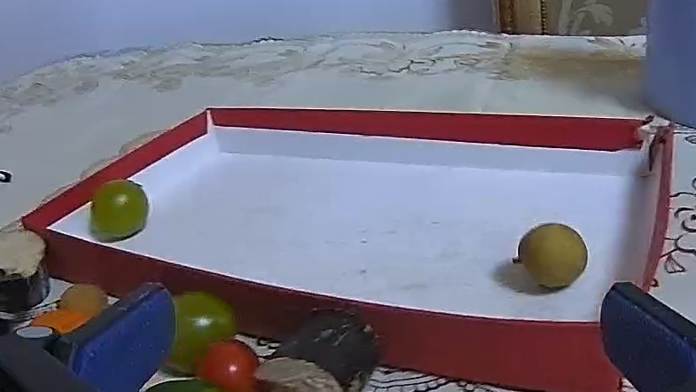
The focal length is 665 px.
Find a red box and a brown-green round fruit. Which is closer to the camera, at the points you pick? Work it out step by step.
Red box: at (459, 339), depth ≈ 22.3 cm
Brown-green round fruit: at (552, 256), depth ≈ 27.7 cm
Comparison: 22.3 < 27.7
Closer to the camera: red box
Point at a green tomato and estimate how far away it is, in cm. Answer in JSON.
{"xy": [120, 210], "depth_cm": 35.8}
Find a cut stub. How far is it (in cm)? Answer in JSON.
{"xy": [322, 379], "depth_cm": 21.1}
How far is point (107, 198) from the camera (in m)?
0.360
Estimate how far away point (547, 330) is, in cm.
20.9
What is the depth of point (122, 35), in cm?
115.6
